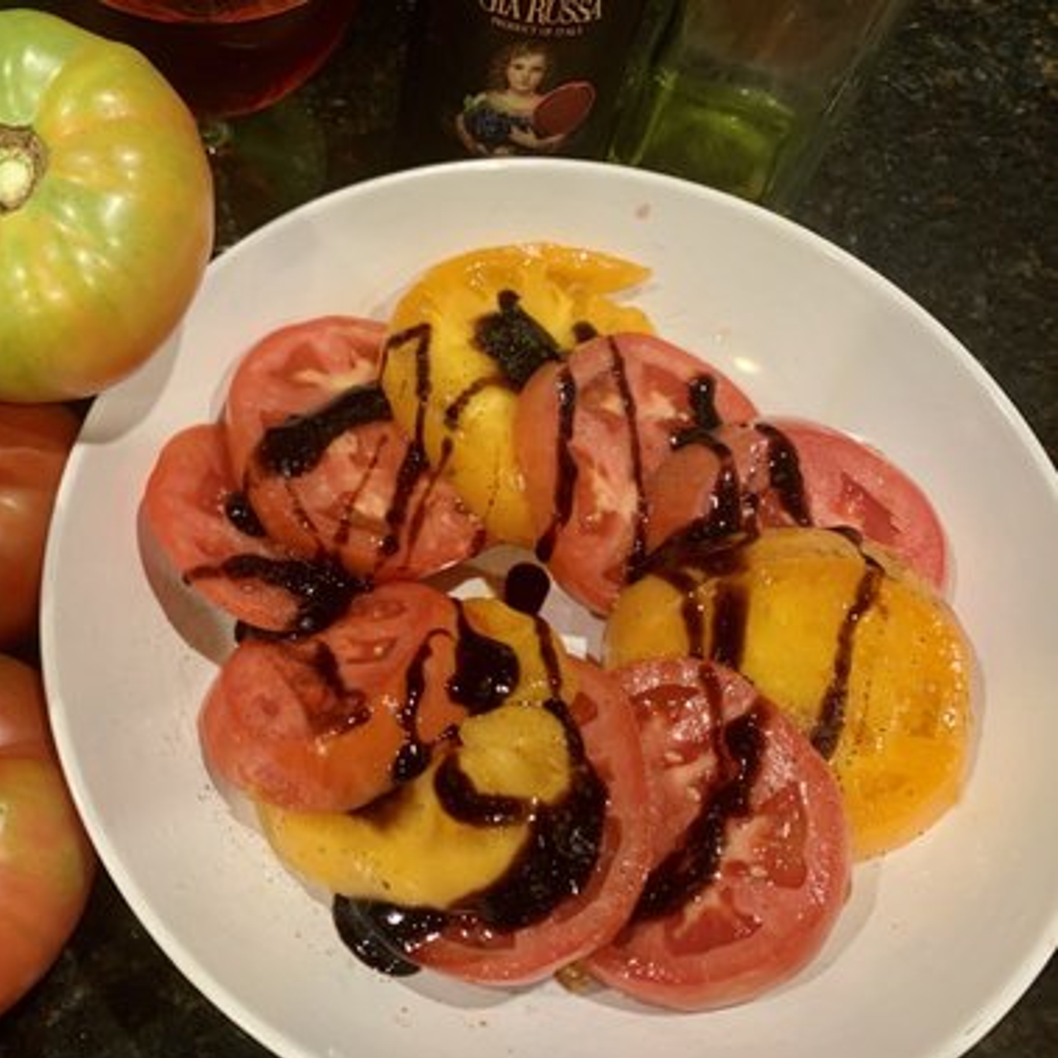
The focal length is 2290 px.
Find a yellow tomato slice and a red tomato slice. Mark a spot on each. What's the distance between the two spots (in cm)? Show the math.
Yellow tomato slice: at (827, 662), depth ≈ 56.9 cm
Red tomato slice: at (727, 844), depth ≈ 55.3 cm
Difference in the image plane ≈ 5.1 cm
Depth difference = 56.9 − 55.3 = 1.6 cm
Total distance = √(difference in the image plane² + depth difference²) = √(5.1² + 1.6²) = 5.3 cm
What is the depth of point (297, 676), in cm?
57.0
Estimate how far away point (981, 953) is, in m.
0.563
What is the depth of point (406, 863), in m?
0.551
